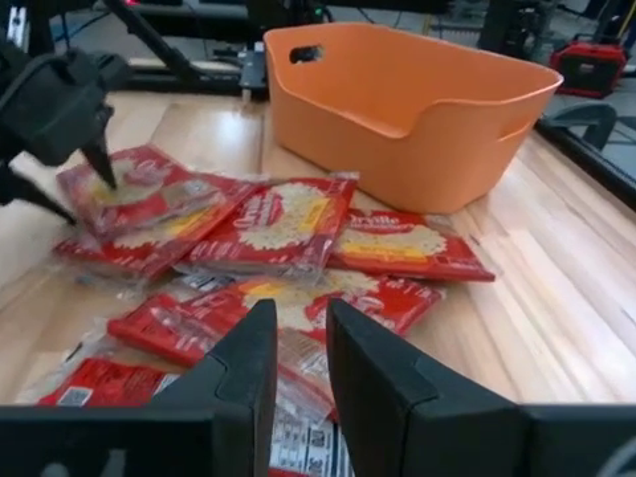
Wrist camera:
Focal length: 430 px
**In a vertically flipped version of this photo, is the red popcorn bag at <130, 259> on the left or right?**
Left.

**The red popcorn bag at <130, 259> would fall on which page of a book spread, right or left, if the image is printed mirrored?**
Right.

